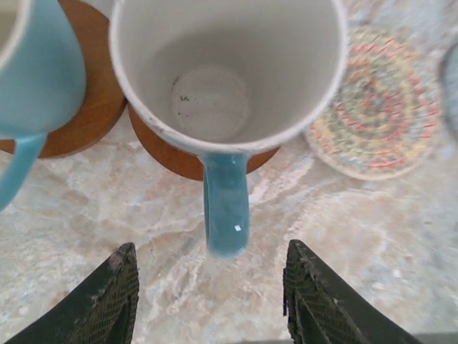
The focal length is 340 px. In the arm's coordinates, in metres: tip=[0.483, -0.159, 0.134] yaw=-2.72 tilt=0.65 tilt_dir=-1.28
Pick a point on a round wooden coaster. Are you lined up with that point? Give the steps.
Round wooden coaster: at (165, 158)
Where the gripper would land if lowered straight down: (192, 226)
Gap right in the image ≈ -0.017 m
Gap up in the image ≈ 0.043 m
Image right, in the arm's axes = (cos(yaw), sin(yaw)) = (cos(-2.72), sin(-2.72)) = (-0.912, -0.409)
Image up, in the arm's axes = (-sin(yaw), cos(yaw)) = (0.409, -0.912)
Move = gap right · image right + gap up · image up = -0.017 · (-0.912, -0.409) + 0.043 · (0.409, -0.912) = (0.033, -0.032) m
Goal = tip + move = (0.483, -0.159) + (0.033, -0.032) = (0.516, -0.191) m
Length of the move = √(0.033² + (-0.032)²) = 0.046 m
Lined up (within 0.02 m)? 0.046 ≥ 0.02, so no
